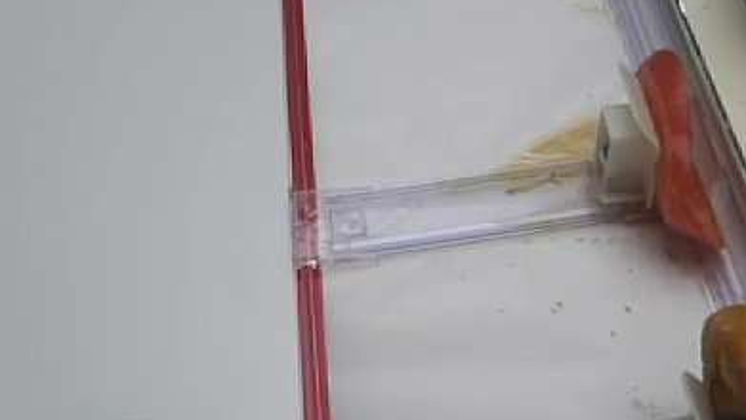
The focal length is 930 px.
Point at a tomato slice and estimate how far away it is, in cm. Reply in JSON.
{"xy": [683, 205], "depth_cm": 35.9}
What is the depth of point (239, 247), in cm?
40.6
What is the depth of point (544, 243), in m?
0.396
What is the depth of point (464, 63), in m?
0.458
